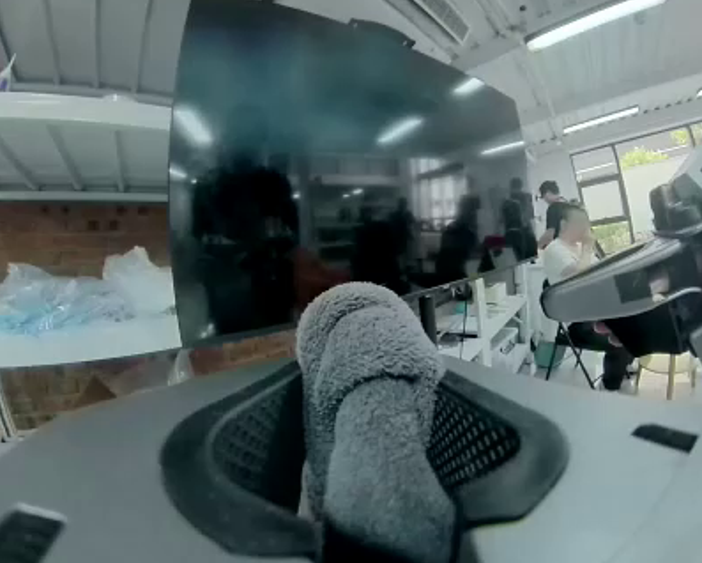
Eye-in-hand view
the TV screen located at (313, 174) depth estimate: 47.4 centimeters
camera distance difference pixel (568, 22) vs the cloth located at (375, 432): 91.6 centimeters
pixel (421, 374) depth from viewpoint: 7.6 centimeters
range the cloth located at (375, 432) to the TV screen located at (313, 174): 47.9 centimeters
